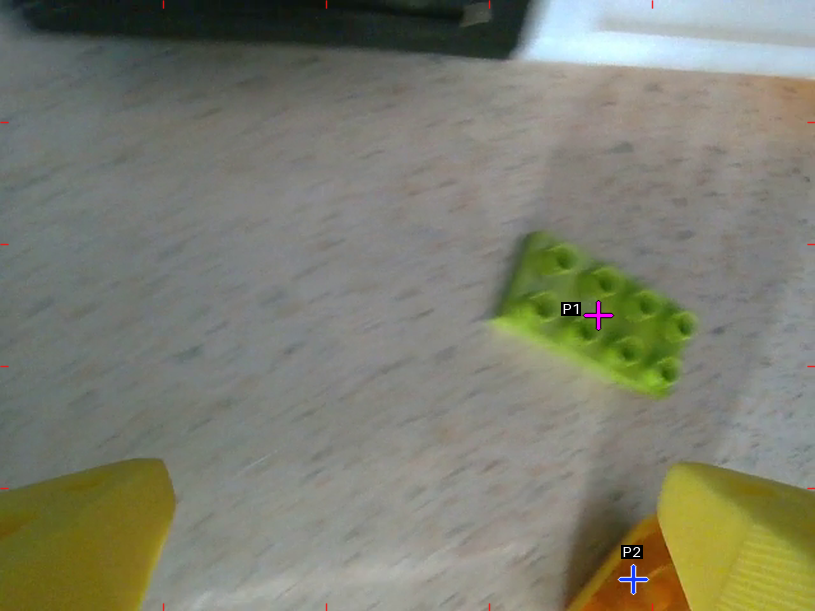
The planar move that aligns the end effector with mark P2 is 0.07 m to the right and 0.07 m down.
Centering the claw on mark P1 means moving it 0.06 m to the right and 0.00 m up.
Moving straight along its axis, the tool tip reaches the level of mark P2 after 0.03 m.
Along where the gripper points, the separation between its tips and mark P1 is 0.07 m.
